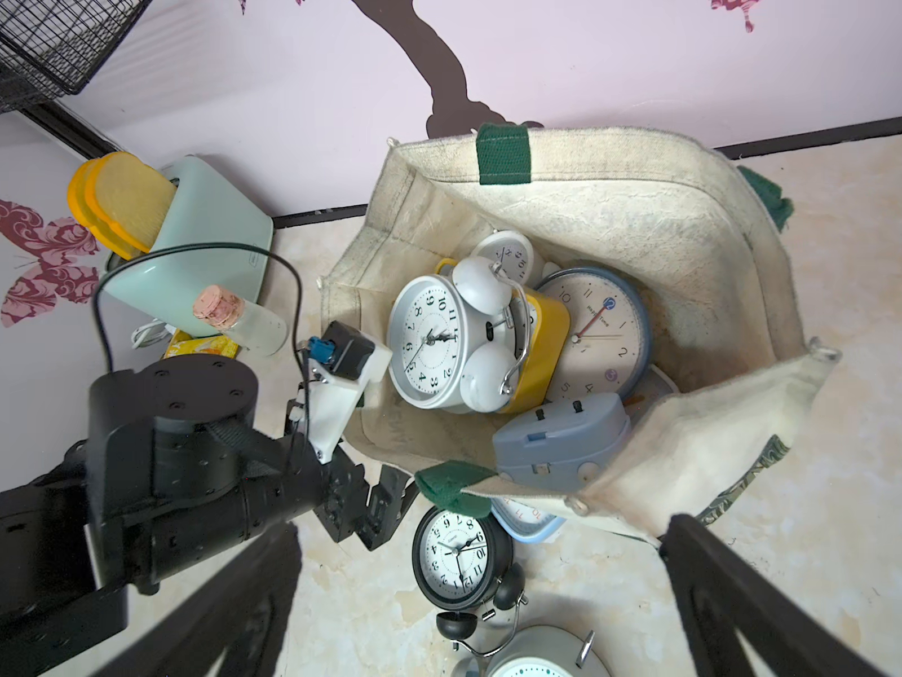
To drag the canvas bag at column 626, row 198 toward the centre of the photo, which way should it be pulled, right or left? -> left
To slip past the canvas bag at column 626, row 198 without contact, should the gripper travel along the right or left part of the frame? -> left
